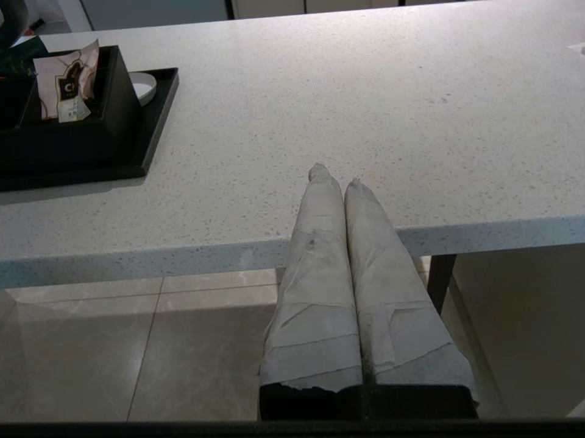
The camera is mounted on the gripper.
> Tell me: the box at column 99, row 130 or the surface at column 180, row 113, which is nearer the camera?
It looks like the box at column 99, row 130 is nearer.
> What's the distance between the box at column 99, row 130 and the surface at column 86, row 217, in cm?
Just about 8.8 centimetres.
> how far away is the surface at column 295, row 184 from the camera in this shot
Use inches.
It's about 14.9 inches away.
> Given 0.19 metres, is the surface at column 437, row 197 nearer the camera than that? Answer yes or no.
no
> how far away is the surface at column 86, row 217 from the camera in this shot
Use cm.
The camera is 36.2 centimetres from the surface at column 86, row 217.
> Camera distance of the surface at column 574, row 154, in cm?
I'd estimate 37.9 centimetres.
